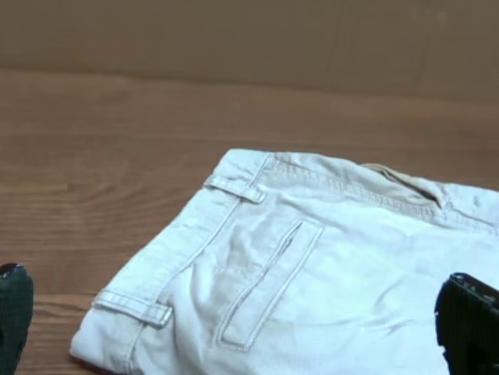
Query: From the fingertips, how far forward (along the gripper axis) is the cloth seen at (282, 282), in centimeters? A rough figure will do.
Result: The cloth seen at (282, 282) is 15 cm ahead.
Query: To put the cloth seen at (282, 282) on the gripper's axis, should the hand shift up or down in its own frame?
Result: It's down.
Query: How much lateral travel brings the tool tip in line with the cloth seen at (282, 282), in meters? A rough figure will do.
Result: Just about 0.03 m right.
